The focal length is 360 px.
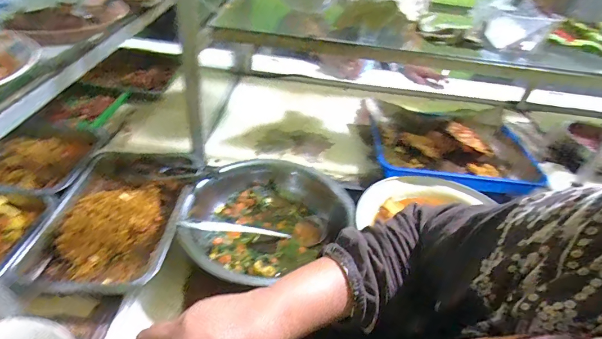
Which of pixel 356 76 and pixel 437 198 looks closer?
pixel 437 198

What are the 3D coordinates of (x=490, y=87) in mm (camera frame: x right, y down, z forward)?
(697, -302, 1316)

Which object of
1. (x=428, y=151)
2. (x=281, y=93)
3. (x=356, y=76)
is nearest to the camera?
(x=428, y=151)

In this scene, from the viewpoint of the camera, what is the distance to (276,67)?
1.321 meters

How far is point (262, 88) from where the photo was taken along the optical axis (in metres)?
1.052

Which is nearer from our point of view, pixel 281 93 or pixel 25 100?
pixel 25 100

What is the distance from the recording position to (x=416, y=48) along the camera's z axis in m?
0.773

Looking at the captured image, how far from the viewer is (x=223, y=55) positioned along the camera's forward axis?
1.113m

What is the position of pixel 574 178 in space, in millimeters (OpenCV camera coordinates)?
(658, 21, 862)

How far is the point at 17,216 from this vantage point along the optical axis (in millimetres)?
587

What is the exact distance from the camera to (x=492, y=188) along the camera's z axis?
74.8cm

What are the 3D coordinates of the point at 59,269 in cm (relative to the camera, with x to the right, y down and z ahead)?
(-37.1, 15.4, 55.2)

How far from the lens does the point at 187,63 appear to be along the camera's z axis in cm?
63.2

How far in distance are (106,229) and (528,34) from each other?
3.064ft

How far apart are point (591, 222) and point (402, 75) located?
3.837ft

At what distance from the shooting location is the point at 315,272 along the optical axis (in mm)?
348

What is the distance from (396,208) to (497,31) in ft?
1.549

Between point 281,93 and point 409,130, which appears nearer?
point 409,130

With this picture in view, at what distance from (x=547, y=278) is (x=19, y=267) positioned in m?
0.613

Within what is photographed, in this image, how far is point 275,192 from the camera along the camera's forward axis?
0.741m

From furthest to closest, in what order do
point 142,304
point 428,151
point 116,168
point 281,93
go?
point 281,93, point 428,151, point 116,168, point 142,304

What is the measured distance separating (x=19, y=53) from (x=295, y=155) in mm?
514

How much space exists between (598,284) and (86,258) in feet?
1.992
